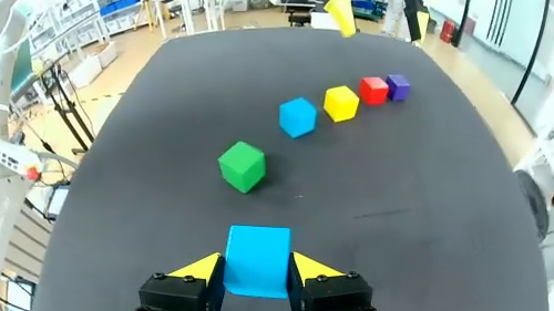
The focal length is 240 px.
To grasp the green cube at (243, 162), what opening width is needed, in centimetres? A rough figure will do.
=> 4 centimetres
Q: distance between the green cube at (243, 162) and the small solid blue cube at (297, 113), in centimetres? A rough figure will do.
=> 9 centimetres
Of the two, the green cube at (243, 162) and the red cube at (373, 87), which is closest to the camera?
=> The green cube
